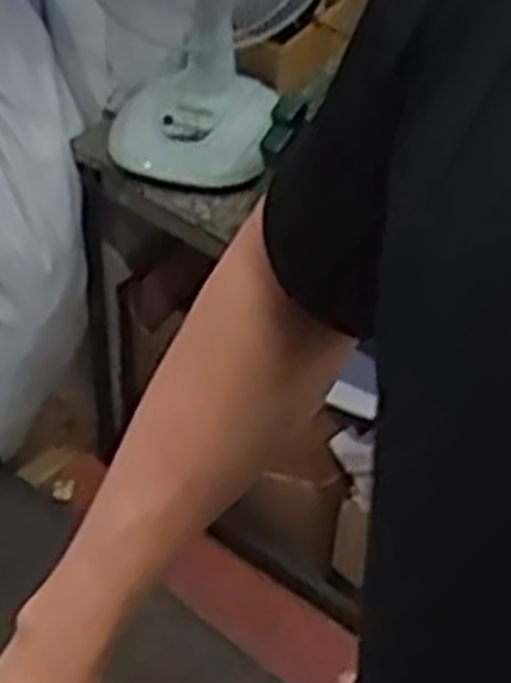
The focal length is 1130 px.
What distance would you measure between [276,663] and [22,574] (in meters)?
0.491

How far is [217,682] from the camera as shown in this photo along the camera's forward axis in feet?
4.924

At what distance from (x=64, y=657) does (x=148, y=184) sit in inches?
43.48

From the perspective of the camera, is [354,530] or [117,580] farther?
[354,530]

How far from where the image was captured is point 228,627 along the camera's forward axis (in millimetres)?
1523

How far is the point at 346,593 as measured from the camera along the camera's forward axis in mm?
1767

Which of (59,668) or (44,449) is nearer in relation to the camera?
(59,668)

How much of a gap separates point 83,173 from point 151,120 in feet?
0.411

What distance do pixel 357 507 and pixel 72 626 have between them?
1174 mm

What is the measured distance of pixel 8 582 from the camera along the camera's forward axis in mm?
1805

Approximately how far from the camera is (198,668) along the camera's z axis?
1486 mm

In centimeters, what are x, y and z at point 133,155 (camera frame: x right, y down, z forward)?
(-17.5, -26.6, 163.7)

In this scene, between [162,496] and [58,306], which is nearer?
[162,496]

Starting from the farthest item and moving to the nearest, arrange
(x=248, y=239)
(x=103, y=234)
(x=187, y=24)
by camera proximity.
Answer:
(x=103, y=234) → (x=187, y=24) → (x=248, y=239)

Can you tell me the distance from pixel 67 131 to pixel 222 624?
2.405 ft

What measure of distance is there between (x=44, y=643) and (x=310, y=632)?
3.528 feet

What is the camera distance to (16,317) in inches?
65.12

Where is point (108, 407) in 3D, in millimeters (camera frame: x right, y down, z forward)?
(-264, 119, 2025)

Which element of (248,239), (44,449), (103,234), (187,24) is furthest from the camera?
(44,449)

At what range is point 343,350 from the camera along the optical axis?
57.0cm

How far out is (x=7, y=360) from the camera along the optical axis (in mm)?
1663

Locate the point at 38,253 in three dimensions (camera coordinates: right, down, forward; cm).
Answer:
(-30.9, -12.5, 161.9)

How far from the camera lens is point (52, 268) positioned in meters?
1.640
